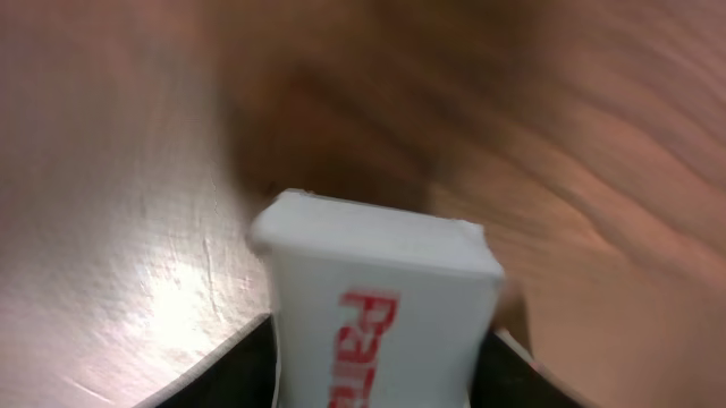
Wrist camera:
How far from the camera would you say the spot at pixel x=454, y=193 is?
Roughly 13.7 cm
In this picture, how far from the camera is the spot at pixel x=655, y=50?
Roughly 14.0 cm
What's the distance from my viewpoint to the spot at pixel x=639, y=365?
Roughly 19.8 cm
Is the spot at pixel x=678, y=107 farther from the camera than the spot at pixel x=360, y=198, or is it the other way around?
The spot at pixel x=678, y=107
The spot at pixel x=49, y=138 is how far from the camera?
Roughly 10.1 cm
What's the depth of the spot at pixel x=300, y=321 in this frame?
Roughly 8.1 cm
